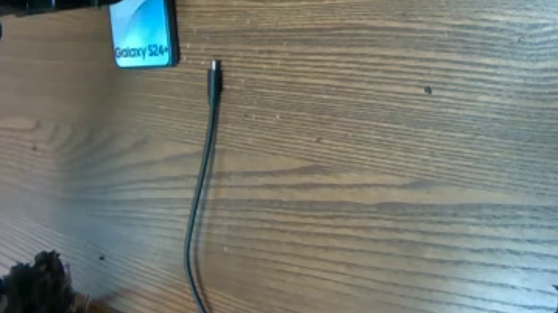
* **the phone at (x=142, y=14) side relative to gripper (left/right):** left
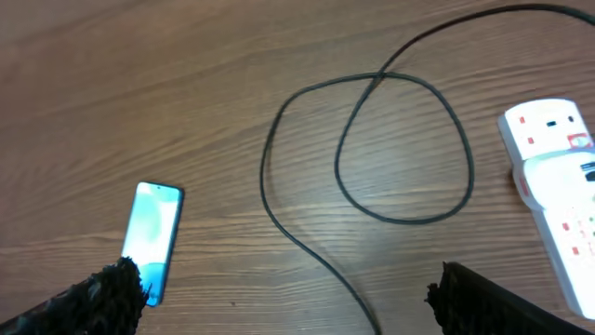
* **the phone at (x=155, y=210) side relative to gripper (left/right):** left
